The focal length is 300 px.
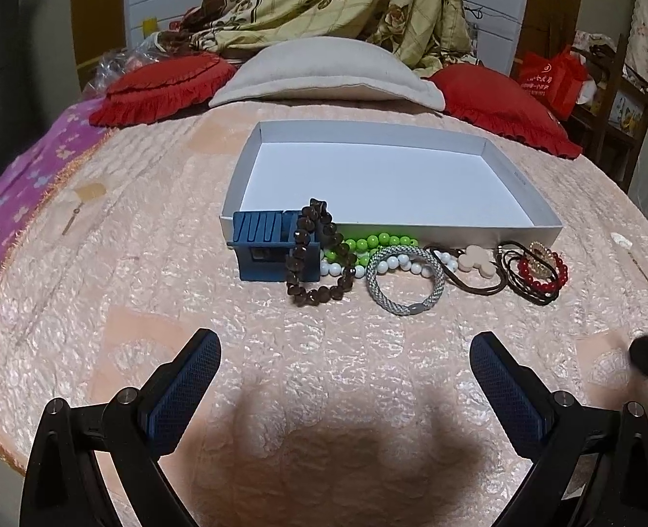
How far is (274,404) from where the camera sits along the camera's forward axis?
6.40 inches

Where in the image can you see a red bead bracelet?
(544, 273)

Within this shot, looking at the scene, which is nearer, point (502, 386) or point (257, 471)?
point (502, 386)

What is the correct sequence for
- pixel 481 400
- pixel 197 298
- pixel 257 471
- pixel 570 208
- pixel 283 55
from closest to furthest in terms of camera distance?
pixel 257 471, pixel 481 400, pixel 197 298, pixel 570 208, pixel 283 55

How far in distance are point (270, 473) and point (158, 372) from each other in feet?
0.327

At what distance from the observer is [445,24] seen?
77.3 centimetres

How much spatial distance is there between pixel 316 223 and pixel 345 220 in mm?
77

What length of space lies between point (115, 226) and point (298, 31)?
890mm

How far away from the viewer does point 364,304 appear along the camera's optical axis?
214 millimetres

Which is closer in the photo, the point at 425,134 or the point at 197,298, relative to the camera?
the point at 197,298

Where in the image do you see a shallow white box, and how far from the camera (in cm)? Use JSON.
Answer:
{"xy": [387, 226], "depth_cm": 22.8}

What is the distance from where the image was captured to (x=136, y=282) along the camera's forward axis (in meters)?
0.218

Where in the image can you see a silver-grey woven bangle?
(405, 280)

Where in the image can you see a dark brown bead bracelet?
[317, 255]

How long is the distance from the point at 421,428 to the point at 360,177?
0.263 m

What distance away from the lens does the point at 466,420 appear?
0.503ft

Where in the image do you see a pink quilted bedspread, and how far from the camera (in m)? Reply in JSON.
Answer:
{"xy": [261, 373], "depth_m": 0.176}

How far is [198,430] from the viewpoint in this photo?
5.79 inches

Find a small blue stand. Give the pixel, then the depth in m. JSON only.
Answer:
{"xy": [263, 245], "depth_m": 0.193}

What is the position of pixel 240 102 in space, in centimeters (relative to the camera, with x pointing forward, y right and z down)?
(46.7, -15.3, -28.4)

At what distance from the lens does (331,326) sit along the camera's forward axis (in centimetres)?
20.1

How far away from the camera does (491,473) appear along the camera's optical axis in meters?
0.127

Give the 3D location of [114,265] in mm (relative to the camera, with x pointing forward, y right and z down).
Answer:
(227, -193, 4)
